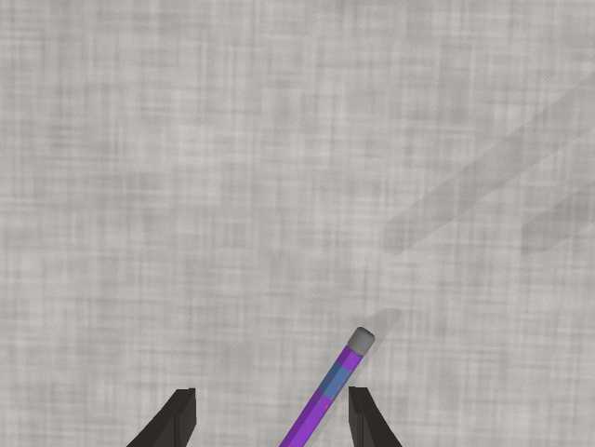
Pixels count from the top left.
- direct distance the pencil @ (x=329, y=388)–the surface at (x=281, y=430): 3.3 centimeters
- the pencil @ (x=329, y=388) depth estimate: 19.0 centimeters
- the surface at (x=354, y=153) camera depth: 19.2 centimeters
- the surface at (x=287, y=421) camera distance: 20.0 centimeters
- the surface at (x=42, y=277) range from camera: 19.7 centimeters
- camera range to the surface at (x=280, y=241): 19.5 centimeters
